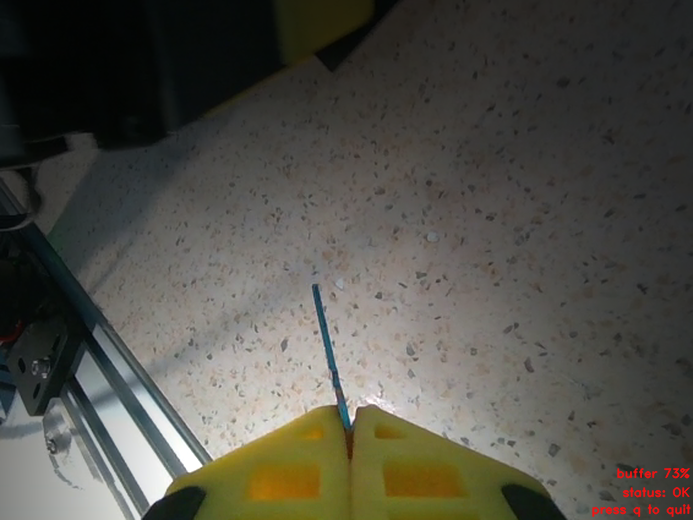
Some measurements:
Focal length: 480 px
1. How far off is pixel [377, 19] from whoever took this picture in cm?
It's roughly 14.7 centimeters from the lens.
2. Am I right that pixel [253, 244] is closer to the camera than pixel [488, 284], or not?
No.
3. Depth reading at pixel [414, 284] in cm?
Roughly 16.5 centimeters.
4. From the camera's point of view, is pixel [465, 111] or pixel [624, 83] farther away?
I'd go with pixel [465, 111].
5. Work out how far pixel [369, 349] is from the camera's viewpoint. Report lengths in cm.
Looks like 17.1 centimeters.
